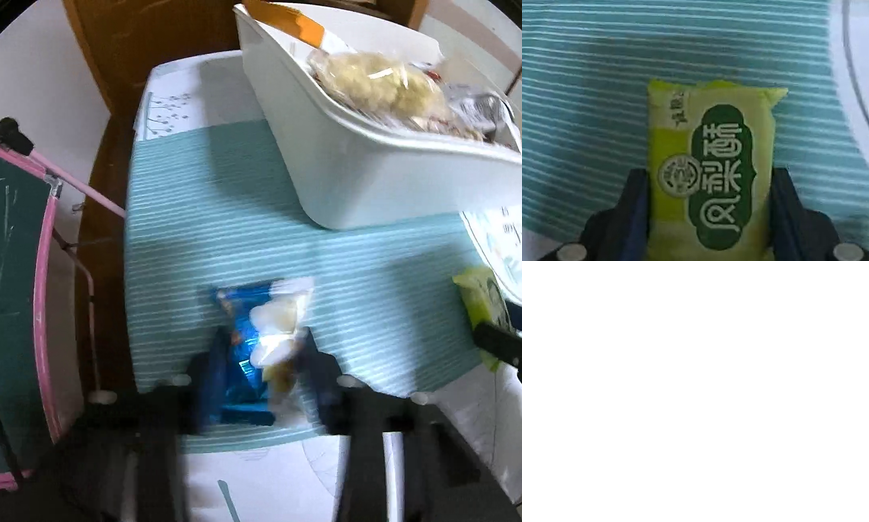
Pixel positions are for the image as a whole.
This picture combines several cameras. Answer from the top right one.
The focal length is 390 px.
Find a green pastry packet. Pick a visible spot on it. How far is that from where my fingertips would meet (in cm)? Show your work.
Where the fingertips would meet: pixel (711, 184), depth: about 12.9 cm
Green pastry packet: pixel (709, 180), depth: about 10.9 cm
Ahead = object depth - fingertip depth = 10.9 - 12.9 = -2.0 cm
Right of the fingertips: about -0.1 cm
Down from the fingertips: about -0.7 cm
Distance = sqrt(ahead^2 + right^2 + down^2) = sqrt((-2.0)^2 + (-0.1)^2 + (-0.7)^2) = 2.1 cm
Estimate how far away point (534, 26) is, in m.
0.191
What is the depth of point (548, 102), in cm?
16.8
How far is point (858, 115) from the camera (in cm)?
13.1
